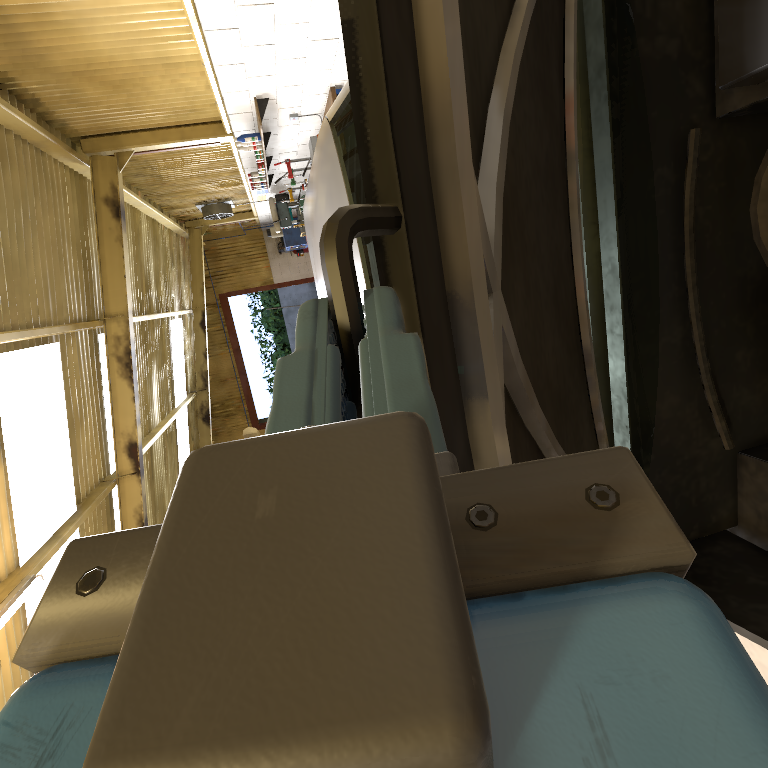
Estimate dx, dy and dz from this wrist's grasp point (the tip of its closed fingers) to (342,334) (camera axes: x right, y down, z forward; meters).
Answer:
(-0.003, 0.004, -0.016)

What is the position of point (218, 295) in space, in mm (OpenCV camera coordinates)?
(-4111, -2198, 11392)

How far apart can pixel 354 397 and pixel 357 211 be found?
0.188 feet

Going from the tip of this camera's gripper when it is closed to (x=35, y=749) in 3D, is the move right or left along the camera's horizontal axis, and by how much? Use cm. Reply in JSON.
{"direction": "left", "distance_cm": 3.1}

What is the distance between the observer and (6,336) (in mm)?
3040

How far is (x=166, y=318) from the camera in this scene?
786.6cm

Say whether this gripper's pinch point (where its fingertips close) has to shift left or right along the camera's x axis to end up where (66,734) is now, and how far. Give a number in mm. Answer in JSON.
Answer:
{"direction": "left", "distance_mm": 28}

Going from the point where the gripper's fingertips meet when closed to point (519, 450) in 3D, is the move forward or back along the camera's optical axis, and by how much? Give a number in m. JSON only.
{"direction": "forward", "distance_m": 0.288}

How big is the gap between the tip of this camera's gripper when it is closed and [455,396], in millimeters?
76

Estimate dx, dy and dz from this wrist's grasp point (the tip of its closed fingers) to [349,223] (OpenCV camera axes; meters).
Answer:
(0.000, -0.029, -0.020)

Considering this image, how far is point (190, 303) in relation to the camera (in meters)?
9.858

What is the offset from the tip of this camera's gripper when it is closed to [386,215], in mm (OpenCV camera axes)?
(11, -36, -7)

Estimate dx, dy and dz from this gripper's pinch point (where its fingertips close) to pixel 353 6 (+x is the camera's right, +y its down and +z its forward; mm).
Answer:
(-1, -115, 6)

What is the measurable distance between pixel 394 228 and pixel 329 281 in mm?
34

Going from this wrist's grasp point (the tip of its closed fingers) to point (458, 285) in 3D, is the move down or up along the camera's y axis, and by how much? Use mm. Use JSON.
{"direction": "up", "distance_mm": 28}

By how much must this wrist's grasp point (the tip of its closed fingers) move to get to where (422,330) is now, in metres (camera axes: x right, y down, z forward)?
(0.024, 0.000, 0.005)

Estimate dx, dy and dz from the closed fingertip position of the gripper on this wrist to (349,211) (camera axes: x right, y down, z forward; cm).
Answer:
(0.0, -3.3, -1.8)

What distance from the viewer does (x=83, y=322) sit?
4.256 metres

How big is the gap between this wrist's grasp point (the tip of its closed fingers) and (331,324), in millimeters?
19
